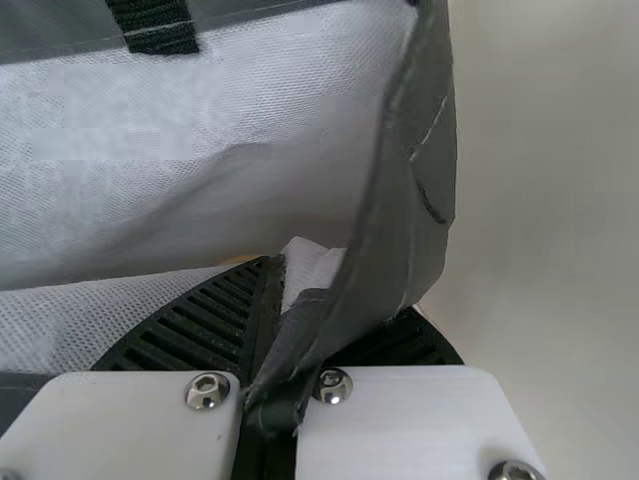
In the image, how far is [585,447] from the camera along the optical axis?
26.1cm

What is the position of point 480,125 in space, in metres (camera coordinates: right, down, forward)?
(0.097, -0.068, 0.235)

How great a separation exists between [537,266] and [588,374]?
0.071 m

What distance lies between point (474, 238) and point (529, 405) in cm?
14.3

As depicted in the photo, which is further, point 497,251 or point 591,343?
point 497,251

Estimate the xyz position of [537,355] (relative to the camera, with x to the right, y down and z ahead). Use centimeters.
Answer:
(15.1, 8.1, 27.0)

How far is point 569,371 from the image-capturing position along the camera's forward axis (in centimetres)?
24.6

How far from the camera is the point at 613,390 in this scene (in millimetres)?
221

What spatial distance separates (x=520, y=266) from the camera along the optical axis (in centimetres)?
24.9

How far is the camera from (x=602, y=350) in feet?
0.713

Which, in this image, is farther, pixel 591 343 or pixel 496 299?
pixel 496 299

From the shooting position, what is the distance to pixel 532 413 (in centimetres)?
31.0

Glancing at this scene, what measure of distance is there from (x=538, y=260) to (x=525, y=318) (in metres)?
0.052

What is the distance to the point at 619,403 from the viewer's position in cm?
22.1

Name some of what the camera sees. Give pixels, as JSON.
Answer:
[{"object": "bag", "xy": [414, 190]}]

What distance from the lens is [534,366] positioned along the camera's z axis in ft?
0.911

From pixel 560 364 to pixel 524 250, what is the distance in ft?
0.262
